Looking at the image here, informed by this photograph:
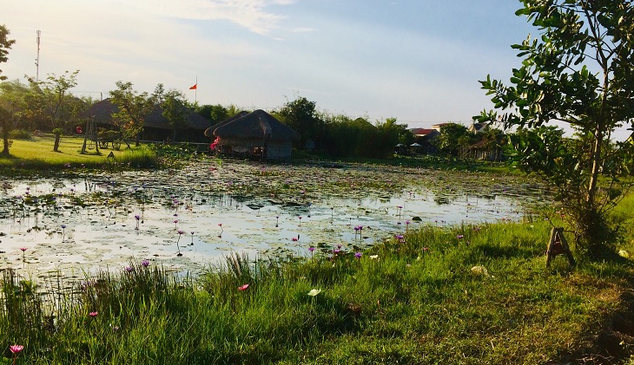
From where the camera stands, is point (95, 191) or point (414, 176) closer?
point (95, 191)

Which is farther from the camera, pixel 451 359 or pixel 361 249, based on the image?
pixel 361 249

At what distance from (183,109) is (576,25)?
34.1m

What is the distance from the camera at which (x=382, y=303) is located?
4.08 m

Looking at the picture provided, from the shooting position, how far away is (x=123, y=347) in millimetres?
2826

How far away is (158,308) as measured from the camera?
11.8ft

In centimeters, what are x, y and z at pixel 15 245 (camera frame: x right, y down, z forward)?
(-366, 77, 579)

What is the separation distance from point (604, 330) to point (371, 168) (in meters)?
23.4

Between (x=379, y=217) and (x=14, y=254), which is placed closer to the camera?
(x=14, y=254)

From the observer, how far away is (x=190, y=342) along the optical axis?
3.05m

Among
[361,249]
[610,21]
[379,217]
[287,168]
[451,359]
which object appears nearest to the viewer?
[451,359]

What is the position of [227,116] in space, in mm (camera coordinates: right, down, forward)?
(-8504, -6248, 45204)

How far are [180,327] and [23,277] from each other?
2.06 m

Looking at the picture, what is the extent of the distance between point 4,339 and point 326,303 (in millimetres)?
2244

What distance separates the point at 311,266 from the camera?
16.8 feet

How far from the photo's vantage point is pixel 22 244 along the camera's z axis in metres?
5.86

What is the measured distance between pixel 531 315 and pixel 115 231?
5.56 m

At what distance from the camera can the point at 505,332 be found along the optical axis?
3483 millimetres

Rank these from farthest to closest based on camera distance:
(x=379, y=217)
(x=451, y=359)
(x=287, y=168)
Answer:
1. (x=287, y=168)
2. (x=379, y=217)
3. (x=451, y=359)

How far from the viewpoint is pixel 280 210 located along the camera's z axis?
32.5ft

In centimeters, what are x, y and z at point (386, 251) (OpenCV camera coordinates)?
(89, 89, 613)

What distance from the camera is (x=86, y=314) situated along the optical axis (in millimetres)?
3384

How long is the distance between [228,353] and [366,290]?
5.42 ft
